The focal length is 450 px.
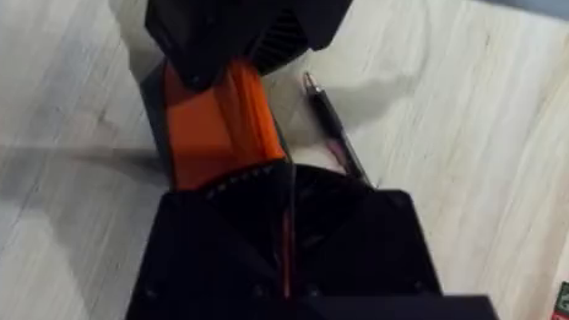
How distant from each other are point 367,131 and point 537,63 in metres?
0.20

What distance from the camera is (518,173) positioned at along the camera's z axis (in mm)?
420

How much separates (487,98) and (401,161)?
10.6 centimetres

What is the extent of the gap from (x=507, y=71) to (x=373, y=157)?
159 millimetres

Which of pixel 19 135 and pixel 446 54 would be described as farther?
pixel 446 54

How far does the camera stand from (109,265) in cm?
29.3

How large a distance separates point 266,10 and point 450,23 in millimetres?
257

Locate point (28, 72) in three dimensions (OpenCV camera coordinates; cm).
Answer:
(-15.3, -5.2, 26.4)

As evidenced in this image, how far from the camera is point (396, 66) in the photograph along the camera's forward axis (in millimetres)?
360

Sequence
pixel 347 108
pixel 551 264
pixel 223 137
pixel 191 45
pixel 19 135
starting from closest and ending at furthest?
pixel 191 45, pixel 223 137, pixel 19 135, pixel 347 108, pixel 551 264

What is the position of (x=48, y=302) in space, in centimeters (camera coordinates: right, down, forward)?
(-14.6, 8.8, 28.2)

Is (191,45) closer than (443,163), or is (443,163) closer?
(191,45)

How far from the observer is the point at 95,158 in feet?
0.93

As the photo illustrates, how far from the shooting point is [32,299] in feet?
0.91

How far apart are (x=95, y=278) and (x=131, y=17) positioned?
0.17 m

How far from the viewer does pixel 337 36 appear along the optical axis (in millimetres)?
337

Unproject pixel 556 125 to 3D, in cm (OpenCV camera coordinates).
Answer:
(26.3, -3.4, 43.4)

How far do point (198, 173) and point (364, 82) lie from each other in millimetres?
162

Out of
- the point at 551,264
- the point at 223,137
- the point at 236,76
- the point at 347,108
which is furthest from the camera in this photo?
the point at 551,264

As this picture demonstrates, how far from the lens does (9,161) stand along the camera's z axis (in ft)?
0.87

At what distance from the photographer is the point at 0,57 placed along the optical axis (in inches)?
10.16

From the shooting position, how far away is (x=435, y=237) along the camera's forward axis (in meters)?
0.39

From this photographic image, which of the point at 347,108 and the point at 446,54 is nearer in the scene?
the point at 347,108
